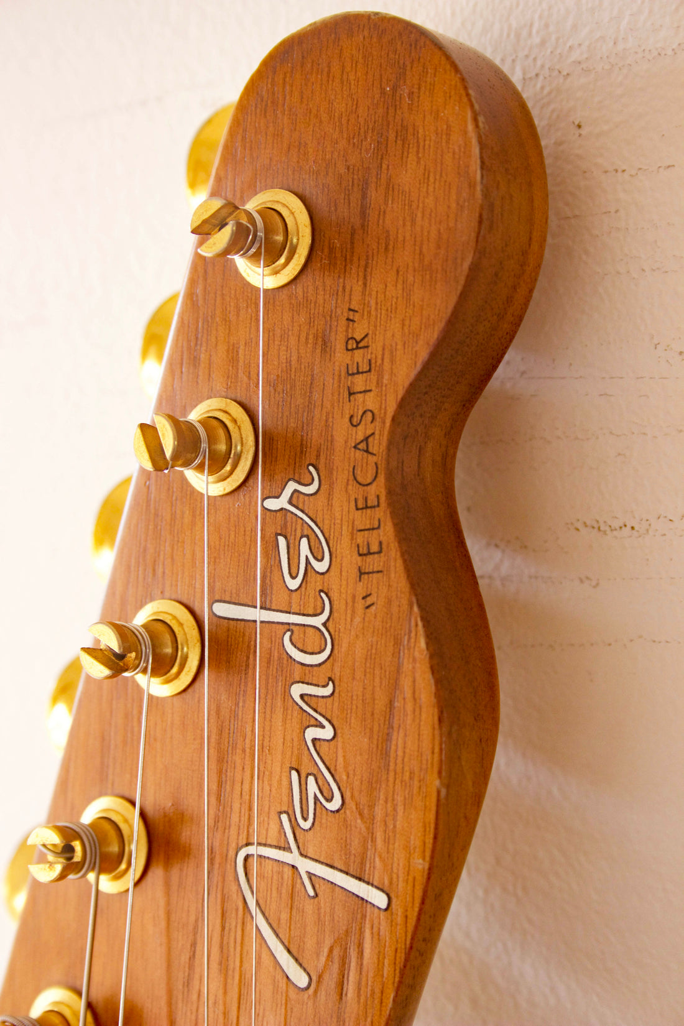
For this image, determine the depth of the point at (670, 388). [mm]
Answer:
170 millimetres
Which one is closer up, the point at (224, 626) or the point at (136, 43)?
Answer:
The point at (224, 626)
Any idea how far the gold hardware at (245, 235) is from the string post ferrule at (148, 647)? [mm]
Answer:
51 millimetres
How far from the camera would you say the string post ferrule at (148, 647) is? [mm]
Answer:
173 millimetres
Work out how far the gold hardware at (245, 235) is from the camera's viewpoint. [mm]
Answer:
163 millimetres
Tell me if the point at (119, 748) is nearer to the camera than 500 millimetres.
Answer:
Yes
